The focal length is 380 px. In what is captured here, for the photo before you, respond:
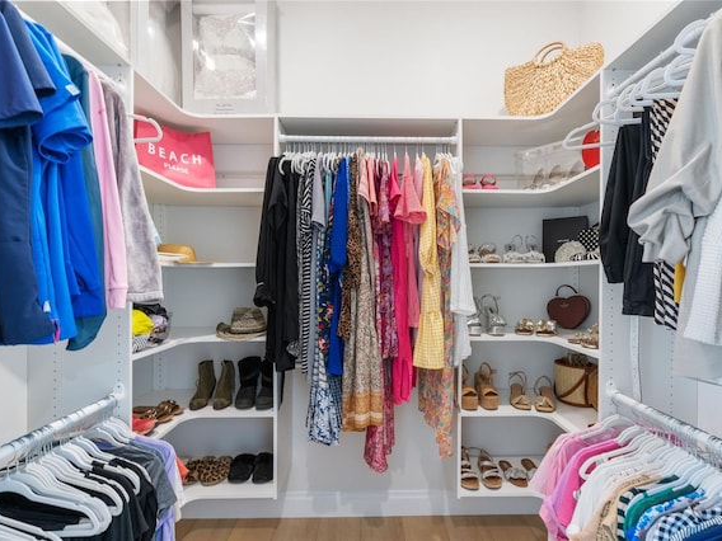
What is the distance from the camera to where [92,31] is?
45.3 inches

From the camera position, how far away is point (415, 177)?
165 centimetres

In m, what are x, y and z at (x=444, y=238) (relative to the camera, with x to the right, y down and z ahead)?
(0.36, -0.14, 1.60)

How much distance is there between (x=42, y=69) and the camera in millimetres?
729

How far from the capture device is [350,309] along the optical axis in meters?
1.57

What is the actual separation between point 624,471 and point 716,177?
2.60 ft

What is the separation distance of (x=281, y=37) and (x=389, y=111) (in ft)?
2.46

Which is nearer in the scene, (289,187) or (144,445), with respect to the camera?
(144,445)

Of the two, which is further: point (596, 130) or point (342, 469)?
point (342, 469)

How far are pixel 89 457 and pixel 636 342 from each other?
69.7 inches

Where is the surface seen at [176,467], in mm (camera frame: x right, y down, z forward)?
(-603, 648, 1265)

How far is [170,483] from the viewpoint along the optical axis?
1220mm

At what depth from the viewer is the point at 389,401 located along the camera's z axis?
1726 millimetres

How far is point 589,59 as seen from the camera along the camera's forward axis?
64.8 inches

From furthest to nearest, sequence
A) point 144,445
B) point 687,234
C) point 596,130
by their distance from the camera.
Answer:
point 596,130 > point 144,445 > point 687,234

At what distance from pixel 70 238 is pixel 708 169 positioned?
1.34 meters

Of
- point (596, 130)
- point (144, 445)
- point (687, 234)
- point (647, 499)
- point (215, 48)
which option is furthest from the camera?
point (215, 48)

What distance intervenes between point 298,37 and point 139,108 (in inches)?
38.4

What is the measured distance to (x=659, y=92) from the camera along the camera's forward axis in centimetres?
104

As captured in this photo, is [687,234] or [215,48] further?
[215,48]

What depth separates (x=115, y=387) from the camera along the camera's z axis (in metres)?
1.33

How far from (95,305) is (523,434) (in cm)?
215

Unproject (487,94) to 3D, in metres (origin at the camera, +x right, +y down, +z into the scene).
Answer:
(0.74, -1.02, 2.16)
